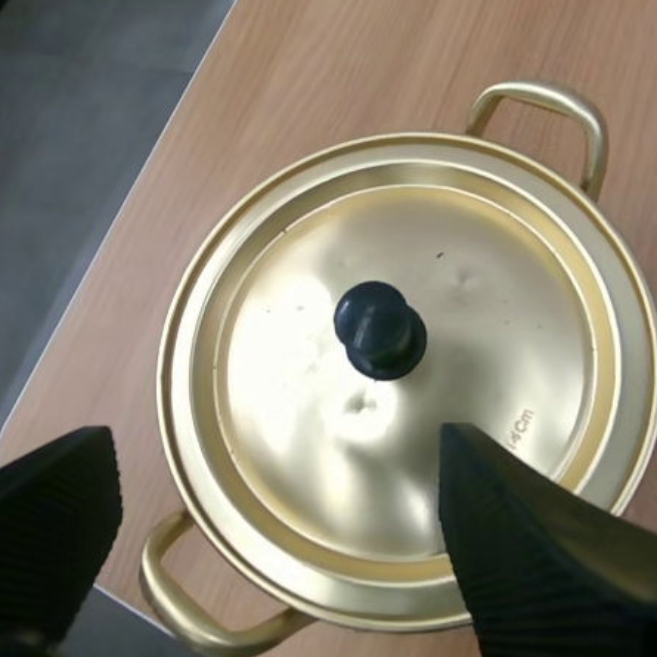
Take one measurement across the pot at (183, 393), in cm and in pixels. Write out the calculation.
True span ≈ 16.9 cm
Edges: (170, 470), (649, 293)
Apparent span = √((649 − 170)² + (470 − 293)²) = 511 px
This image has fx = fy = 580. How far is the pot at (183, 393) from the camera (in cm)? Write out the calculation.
Distance from the camera = focal length × true span / apparent span = 580 × 16.9 / 511 = 19.2 cm
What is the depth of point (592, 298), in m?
0.185
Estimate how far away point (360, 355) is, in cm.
17.3
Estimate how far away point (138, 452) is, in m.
0.289
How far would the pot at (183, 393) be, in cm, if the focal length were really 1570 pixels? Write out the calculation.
Distance from the camera = focal length × true span / apparent span = 1570 × 16.9 / 511 = 51.9 cm
